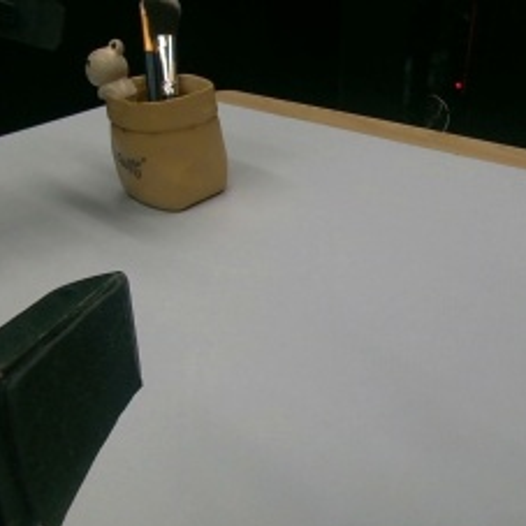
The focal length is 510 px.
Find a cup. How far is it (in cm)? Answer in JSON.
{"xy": [165, 133], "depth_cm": 32.5}
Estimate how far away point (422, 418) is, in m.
0.20
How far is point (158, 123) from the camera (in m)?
0.32
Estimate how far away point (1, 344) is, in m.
0.06
